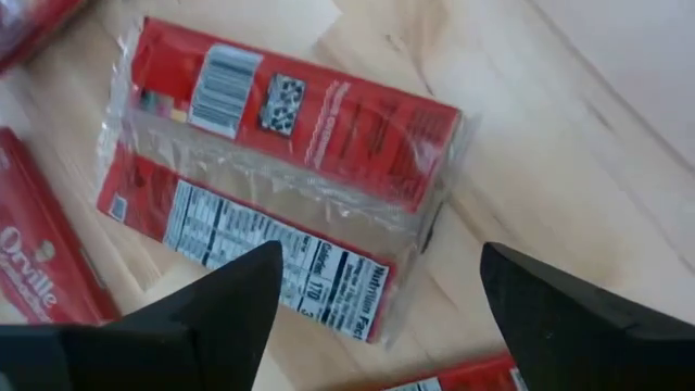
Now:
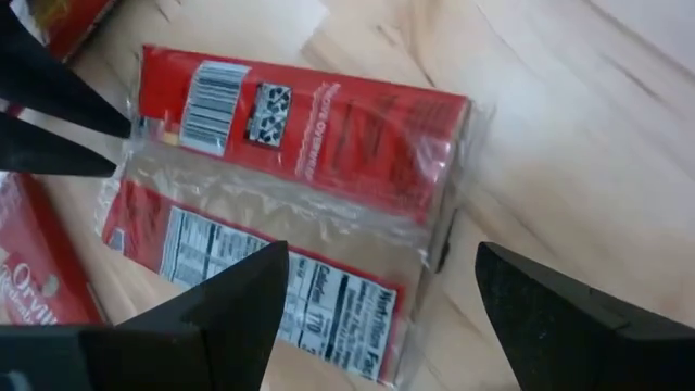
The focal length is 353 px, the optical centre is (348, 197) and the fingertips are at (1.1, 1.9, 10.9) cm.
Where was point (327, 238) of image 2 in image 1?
[330, 220]
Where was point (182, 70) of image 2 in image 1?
[192, 49]
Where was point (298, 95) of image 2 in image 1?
[310, 89]
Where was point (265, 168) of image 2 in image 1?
[276, 154]
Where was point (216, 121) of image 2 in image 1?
[229, 105]
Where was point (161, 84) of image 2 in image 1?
[168, 60]
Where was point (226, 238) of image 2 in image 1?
[234, 213]
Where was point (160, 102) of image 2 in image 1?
[167, 78]
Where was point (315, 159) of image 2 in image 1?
[324, 149]
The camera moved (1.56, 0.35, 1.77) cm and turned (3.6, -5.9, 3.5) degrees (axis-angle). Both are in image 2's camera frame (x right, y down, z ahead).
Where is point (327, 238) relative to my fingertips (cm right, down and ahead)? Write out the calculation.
Same point in image 1: (330, 220)
Lens distortion: small
Corrected for the turn = (330, 220) rotated by (-3.6, 5.9, -3.5) degrees = (369, 242)
Disparity in x = 369 - 327 = 42 px
Pixels from centre = 369 - 348 = 21 px
Depth = (focal length * move right - pixels from centre * move ahead) / disparity = (353 * 1.56 - 21 * 1.77) / 42 = (550.68 - 37.17) / 42 = 513.51 / 42 = 12.2 cm
Right of the camera = (x - centre x) * depth / focal length = (327 - 348) * 12.2 / 353 = -0.7 cm
Down from the camera = (y - centre y) * depth / focal length = (238 - 197) * 12.2 / 353 = 1.4 cm
Offset = (right, down, depth) - fingertips = (-0.7, 1.4, 12.2) - (1.1, 1.9, 10.9) = (-1.8, -0.5, 1.3) cm
Between the fingers? maybe
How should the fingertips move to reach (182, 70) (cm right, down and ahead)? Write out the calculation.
Same point in image 1: (192, 49)
Lens distortion: small
Corrected for the turn = (192, 49) rotated by (-3.6, 5.9, -3.5) degrees = (229, 88)
Disparity in x = 229 - 182 = 47 px
Pixels from centre = 229 - 348 = -119 px
Depth = (focal length * move right - pixels from centre * move ahead) / disparity = (353 * 1.56 - (-119) * 1.77) / 47 = (550.68 - (-210.63)) / 47 = 761.31 / 47 = 16.2 cm
Right of the camera = (x - centre x) * depth / focal length = (182 - 348) * 16.2 / 353 = -7.6 cm
Down from the camera = (y - centre y) * depth / focal length = (70 - 197) * 16.2 / 353 = -5.8 cm
Offset = (right, down, depth) - fingertips = (-7.6, -5.8, 16.2) - (1.1, 1.9, 10.9) = (-8.7, -7.7, 5.3) cm
Between the fingers? no
